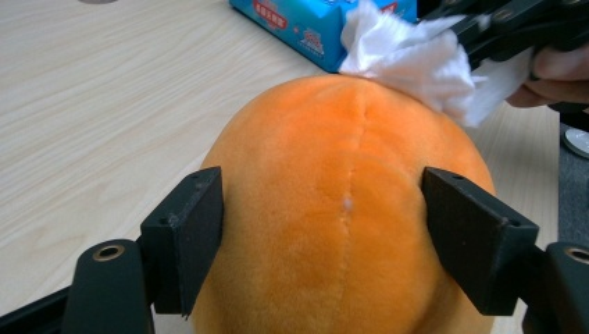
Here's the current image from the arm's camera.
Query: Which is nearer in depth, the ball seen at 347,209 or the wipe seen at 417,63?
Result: The ball
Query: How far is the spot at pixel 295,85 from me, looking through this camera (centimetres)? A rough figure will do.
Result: 12 cm
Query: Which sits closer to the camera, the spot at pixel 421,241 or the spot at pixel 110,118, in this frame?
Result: The spot at pixel 421,241
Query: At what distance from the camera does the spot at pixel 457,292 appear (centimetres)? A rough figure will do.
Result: 8 cm
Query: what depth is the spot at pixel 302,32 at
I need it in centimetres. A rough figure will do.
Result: 29 cm
